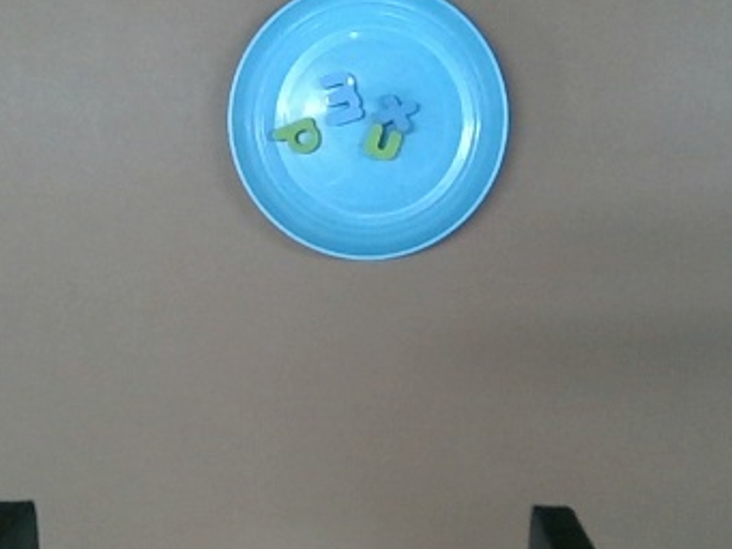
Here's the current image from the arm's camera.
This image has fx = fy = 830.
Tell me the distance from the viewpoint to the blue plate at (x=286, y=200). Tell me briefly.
Depth: 0.612 m.
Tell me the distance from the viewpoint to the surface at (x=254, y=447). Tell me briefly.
Depth: 0.653 m.
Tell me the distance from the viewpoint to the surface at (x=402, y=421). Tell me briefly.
Depth: 0.648 m.
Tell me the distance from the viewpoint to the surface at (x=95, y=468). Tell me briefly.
Depth: 0.658 m.
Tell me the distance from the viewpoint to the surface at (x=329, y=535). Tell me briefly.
Depth: 0.663 m.
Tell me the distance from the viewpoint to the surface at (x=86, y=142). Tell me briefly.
Depth: 0.619 m.
